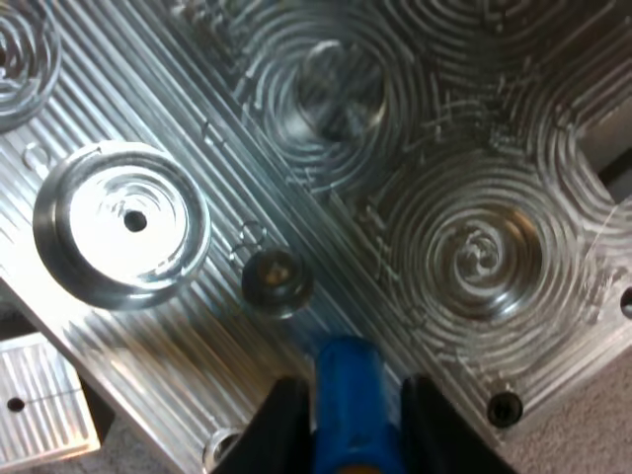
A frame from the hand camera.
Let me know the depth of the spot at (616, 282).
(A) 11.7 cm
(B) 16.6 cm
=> B
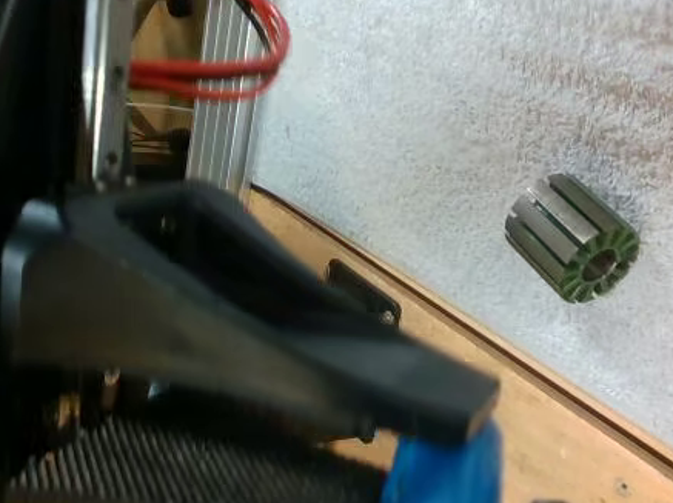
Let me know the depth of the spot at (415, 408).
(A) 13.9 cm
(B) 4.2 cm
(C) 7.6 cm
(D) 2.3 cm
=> A
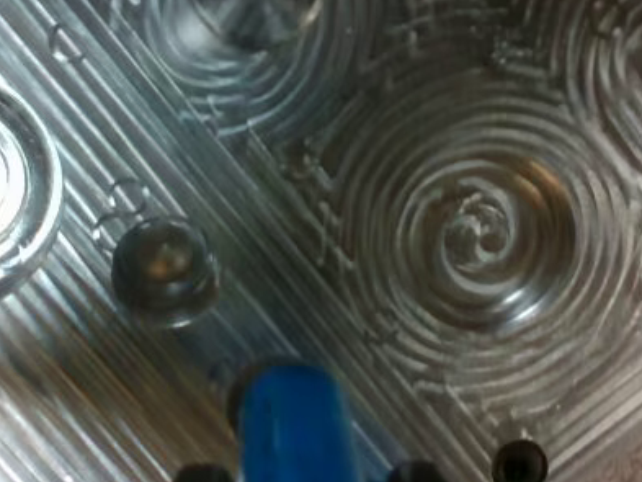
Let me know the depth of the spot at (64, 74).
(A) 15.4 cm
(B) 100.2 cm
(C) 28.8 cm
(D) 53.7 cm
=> A
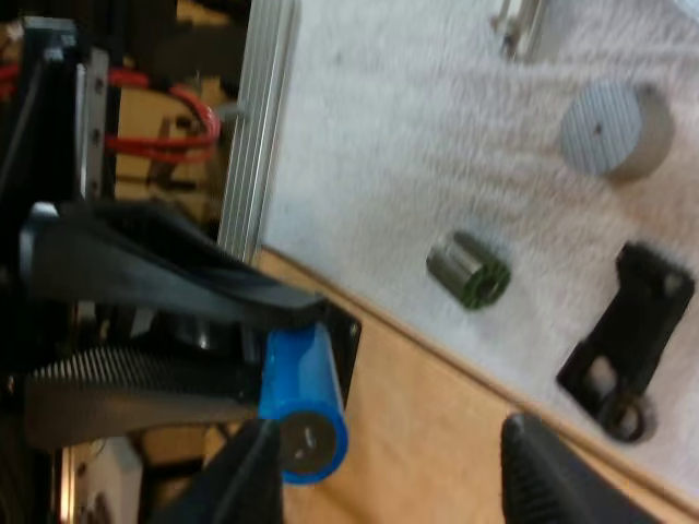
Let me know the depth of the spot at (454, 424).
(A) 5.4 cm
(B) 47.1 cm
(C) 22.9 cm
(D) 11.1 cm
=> B
